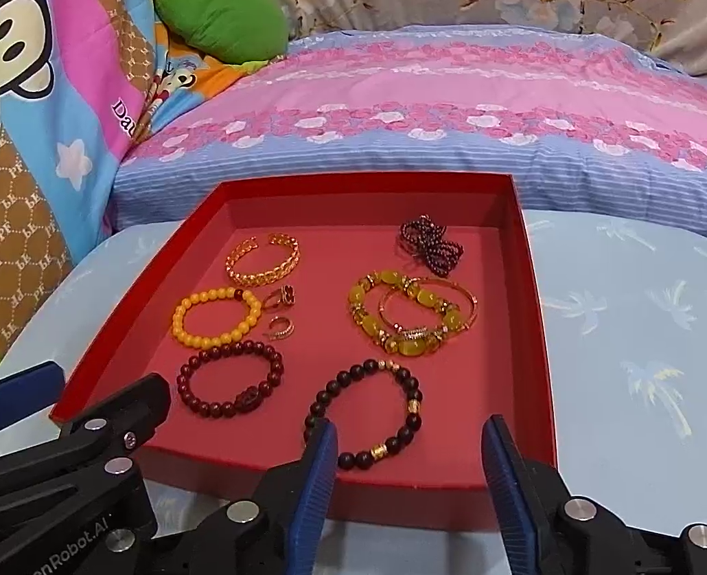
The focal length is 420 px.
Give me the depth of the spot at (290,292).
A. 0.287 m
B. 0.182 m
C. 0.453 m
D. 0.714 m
A
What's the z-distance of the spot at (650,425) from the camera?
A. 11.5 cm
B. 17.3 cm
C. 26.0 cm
B
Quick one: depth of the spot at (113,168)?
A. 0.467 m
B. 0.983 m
A
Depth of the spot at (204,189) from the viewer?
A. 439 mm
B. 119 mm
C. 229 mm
A
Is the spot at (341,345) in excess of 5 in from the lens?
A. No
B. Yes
B
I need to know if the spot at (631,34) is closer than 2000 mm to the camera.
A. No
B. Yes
B
